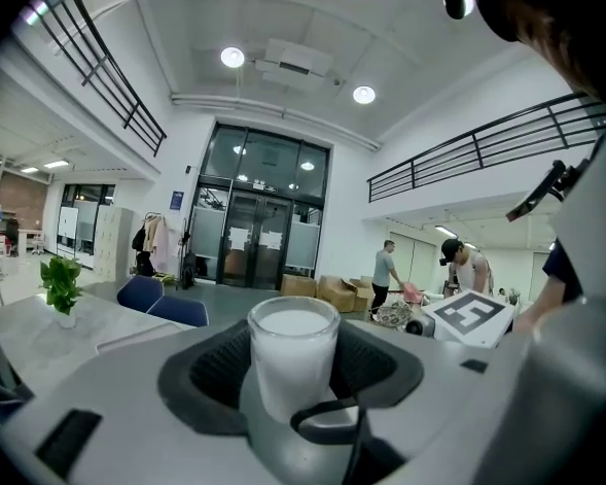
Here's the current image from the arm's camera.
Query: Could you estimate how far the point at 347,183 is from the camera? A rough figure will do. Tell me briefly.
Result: Somewhere near 15 feet.
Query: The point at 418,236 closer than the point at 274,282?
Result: no
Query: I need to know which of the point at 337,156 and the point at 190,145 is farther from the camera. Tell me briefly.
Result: The farther one is the point at 337,156.
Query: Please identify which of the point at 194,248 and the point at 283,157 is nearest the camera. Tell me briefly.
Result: Going with the point at 194,248.
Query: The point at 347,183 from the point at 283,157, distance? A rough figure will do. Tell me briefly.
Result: Roughly 7 feet.
